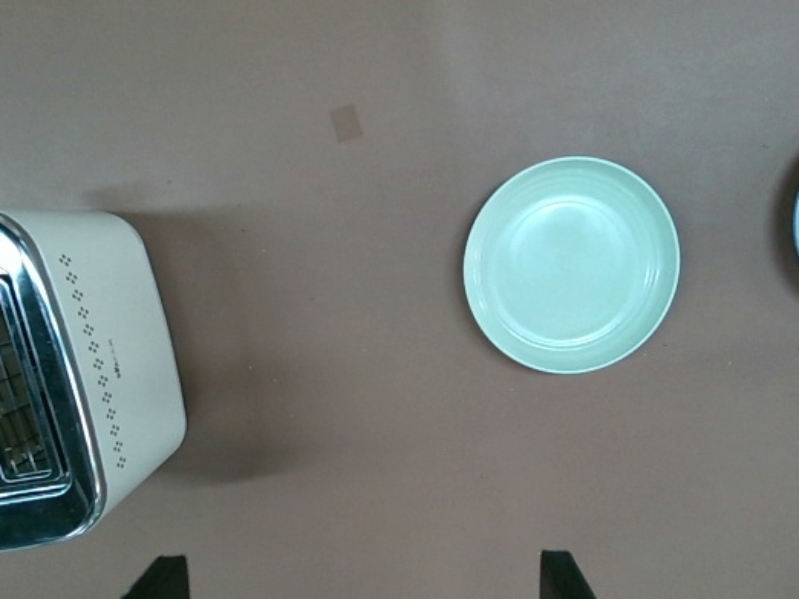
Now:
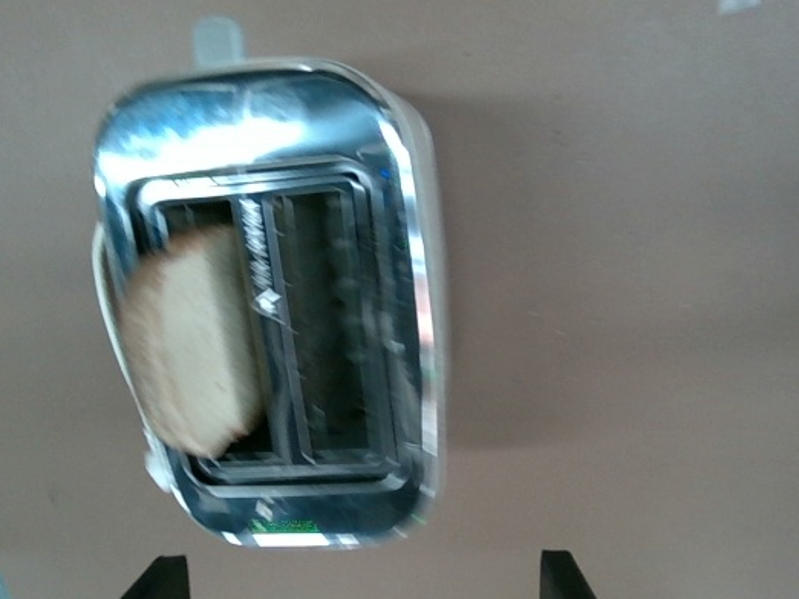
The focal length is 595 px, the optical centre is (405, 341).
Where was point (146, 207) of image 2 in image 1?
out of view
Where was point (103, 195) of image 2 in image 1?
out of view
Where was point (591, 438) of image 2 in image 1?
[316, 464]
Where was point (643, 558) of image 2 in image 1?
[381, 563]
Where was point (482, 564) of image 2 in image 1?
[252, 583]
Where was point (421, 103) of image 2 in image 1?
[141, 218]
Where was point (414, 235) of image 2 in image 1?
[48, 311]
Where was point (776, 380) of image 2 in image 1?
[446, 402]
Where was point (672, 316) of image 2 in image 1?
[355, 359]
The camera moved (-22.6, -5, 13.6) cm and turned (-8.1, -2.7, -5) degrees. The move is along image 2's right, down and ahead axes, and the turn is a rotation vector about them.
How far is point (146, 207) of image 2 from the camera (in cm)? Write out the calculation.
Match in image 1: out of view, so can't triangulate
Depth: about 27.7 cm
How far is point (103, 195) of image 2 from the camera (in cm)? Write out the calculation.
Match in image 1: out of view, so can't triangulate
Depth: about 27.8 cm
